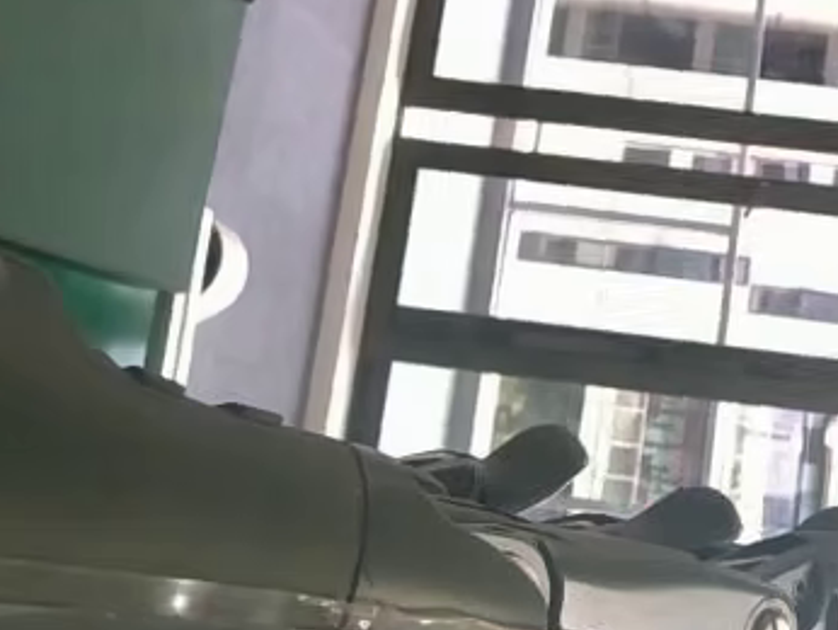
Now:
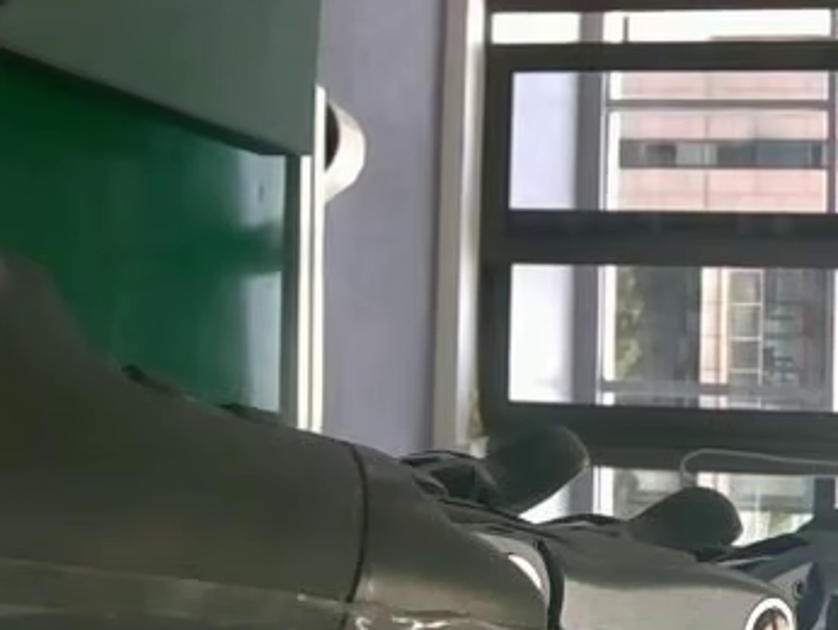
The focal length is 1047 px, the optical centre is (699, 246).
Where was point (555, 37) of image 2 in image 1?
[466, 139]
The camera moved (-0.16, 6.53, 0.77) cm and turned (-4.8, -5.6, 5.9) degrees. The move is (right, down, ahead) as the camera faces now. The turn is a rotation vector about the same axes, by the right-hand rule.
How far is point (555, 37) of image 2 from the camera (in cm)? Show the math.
Match in image 1: (466, 139)
Lens distortion: small
Without the rotation = (466, 139) rotated by (4.8, 5.6, -5.9) degrees = (555, 71)
Disparity in y = 71 - 37 = 34 px
Pixels from centre = 71 - 246 = -175 px
Depth = (focal length * move down - pixels from centre * move ahead) / disparity = (1047 * 6.53 - (-175) * 0.77) / 34 = (6836.91 - (-134.75)) / 34 = 6971.66 / 34 = 205.0 cm
